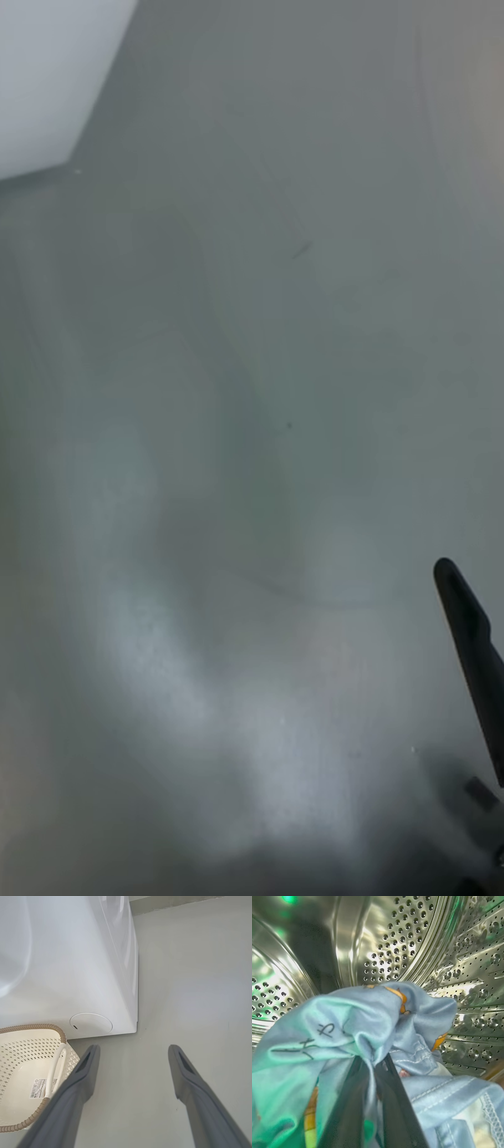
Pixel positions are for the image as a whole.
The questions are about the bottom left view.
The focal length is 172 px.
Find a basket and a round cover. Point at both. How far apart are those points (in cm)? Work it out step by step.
Basket: at (10, 1028), depth ≈ 43.4 cm
Round cover: at (91, 1023), depth ≈ 44.4 cm
Difference in the image plane ≈ 20.9 cm
Depth difference = 44.4 − 43.4 = 1.0 cm
Straight-line distance = √(difference in the image plane² + depth difference²) = √(20.9² + 1.0²) = 20.9 cm
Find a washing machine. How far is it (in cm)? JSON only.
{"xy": [62, 966], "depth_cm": 29.6}
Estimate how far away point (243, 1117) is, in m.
0.327
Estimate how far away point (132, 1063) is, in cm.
44.8
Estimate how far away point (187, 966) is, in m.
0.599
